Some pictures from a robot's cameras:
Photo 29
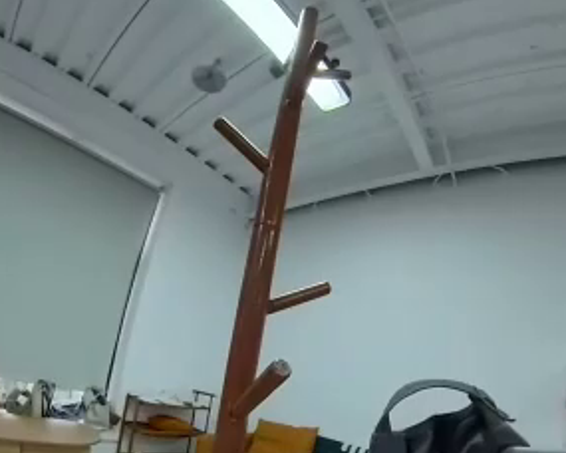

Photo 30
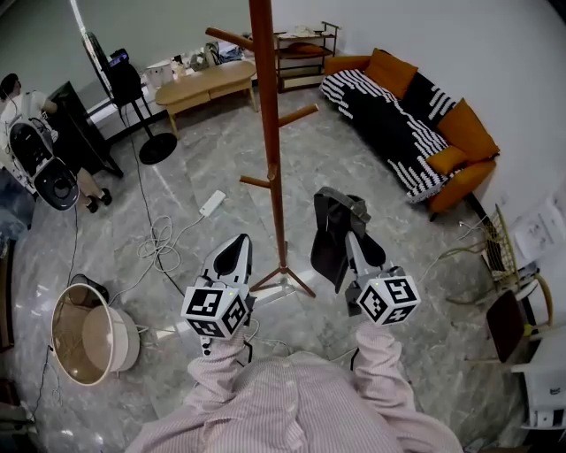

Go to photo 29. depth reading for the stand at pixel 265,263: 0.33m.
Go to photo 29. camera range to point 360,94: 2.03m.
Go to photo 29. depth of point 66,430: 1.31m.
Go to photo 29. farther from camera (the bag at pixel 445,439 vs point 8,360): Point 8,360.
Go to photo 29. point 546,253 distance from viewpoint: 1.54m.
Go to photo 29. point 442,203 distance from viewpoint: 2.17m.
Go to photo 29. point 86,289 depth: 2.09m.
